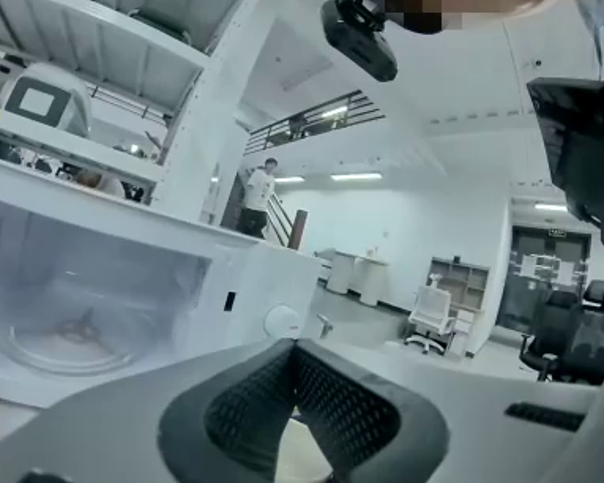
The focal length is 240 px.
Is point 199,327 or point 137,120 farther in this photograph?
point 137,120

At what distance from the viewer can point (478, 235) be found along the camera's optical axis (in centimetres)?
303.6

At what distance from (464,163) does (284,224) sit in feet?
10.73

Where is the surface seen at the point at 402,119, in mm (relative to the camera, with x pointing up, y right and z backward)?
(1370, 1156, -2398)

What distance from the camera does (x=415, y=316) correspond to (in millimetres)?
2978

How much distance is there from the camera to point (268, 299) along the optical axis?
256 millimetres

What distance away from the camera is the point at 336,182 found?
191.14 inches

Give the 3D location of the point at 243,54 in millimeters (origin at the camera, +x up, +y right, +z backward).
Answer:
(1068, -327, -1112)

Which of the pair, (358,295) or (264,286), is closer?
(264,286)

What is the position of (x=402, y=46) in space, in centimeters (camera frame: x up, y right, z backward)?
(173.7, 93.2, -167.7)

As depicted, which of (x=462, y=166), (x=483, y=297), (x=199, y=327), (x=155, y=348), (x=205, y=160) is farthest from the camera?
(x=462, y=166)

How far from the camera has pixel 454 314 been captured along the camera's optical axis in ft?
9.30

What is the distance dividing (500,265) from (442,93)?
2.65 meters

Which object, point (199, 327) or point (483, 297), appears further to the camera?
point (483, 297)

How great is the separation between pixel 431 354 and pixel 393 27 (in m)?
3.54

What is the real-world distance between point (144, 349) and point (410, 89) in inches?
117.19

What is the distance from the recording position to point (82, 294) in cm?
34.7

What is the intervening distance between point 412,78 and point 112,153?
266.8cm

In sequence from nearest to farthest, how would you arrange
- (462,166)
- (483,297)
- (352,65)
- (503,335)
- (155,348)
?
(155,348)
(352,65)
(483,297)
(462,166)
(503,335)

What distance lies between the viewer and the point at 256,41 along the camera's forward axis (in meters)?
1.14

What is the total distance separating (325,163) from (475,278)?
3.46 m

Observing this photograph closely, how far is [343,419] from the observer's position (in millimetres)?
75

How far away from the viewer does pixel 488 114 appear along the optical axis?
2.09 meters
